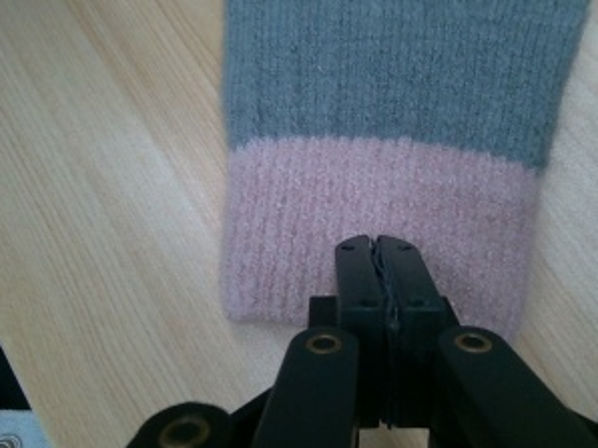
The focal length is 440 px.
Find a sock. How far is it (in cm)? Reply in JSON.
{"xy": [392, 95], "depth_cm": 12.3}
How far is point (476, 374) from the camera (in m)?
0.061
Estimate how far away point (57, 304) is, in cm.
14.5
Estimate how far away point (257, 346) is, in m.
0.131
